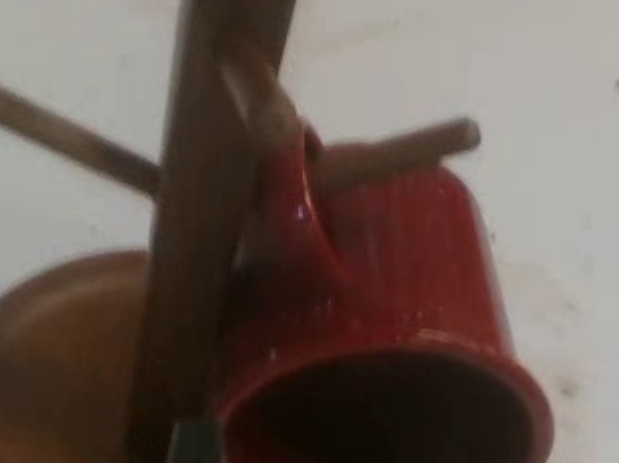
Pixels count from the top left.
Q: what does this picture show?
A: a close-up of a red mug hanging on a wooden mug tree against a pale background.
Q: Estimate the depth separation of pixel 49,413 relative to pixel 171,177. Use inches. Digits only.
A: 4
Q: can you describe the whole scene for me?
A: a shiny red mug hangs by its handle from a peg on a brown wooden stand, with its dark opening facing the camera. other pegs stick out from the post, and a rounded brown shape sits behind it on the left. the background is a pale, whitish surface with a few faint marks.
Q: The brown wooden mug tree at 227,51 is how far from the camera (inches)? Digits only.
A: 11
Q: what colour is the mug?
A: red
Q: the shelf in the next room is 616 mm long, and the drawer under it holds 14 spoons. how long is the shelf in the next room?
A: 616 mm
